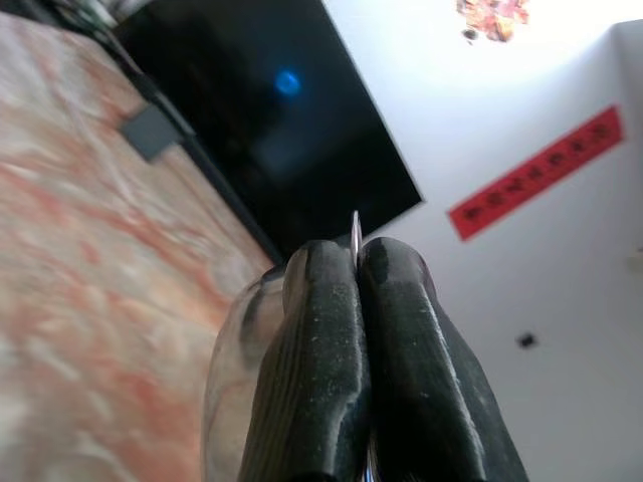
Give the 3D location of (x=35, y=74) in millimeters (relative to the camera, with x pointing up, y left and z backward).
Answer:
(204, 350, -492)

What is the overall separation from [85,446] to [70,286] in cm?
12.9

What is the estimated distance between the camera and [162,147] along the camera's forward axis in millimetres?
630

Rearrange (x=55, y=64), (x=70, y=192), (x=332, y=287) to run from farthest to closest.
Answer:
(x=55, y=64) → (x=70, y=192) → (x=332, y=287)

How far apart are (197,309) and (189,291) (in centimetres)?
2.7

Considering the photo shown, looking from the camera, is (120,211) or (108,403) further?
(120,211)

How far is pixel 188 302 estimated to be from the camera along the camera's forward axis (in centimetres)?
48.4

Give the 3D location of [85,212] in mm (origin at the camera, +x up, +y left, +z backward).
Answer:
(30, 239, -406)

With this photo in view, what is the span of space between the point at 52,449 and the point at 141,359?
4.58 inches

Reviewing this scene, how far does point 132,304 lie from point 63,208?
0.11 m

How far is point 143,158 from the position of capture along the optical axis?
2.073ft

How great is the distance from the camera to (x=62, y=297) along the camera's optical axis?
1.005ft

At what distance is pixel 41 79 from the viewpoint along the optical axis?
49.8 cm

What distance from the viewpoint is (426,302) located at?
67mm

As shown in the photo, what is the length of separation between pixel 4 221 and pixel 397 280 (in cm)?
33.8

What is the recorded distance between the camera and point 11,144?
36.4cm

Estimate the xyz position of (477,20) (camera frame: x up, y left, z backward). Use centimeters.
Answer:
(80.6, -55.9, -146.4)

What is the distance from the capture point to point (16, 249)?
294mm

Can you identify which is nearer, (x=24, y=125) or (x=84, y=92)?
(x=24, y=125)

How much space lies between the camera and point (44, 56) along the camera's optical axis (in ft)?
1.80

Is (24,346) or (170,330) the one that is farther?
(170,330)

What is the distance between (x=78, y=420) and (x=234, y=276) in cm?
44.5

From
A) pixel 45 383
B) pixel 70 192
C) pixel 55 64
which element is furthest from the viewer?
pixel 55 64
